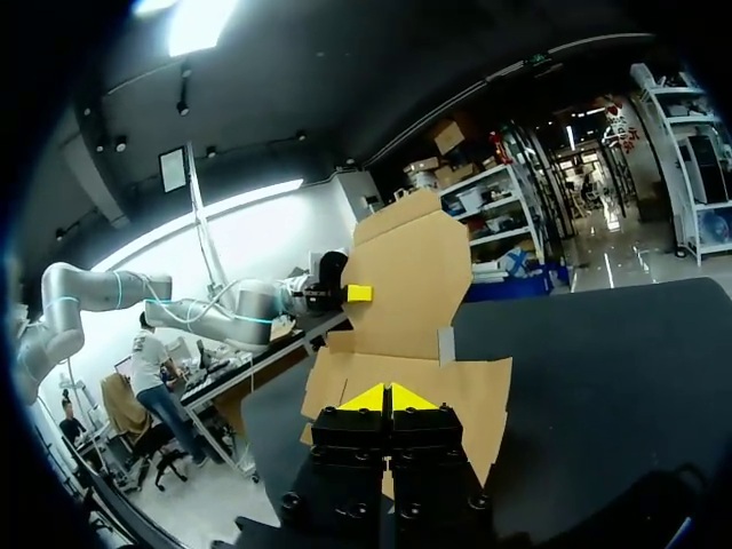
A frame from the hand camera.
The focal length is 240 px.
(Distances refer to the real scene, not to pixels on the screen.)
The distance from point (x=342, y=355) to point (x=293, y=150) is 405.6 centimetres.
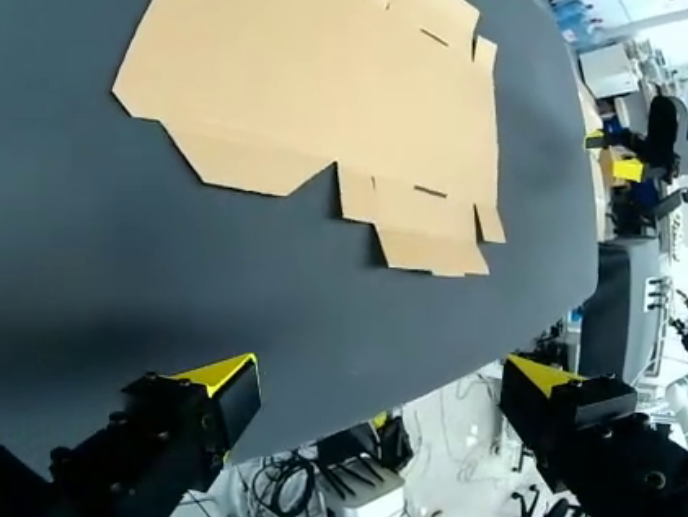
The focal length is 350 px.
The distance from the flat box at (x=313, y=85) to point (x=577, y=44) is 392.6 centimetres.
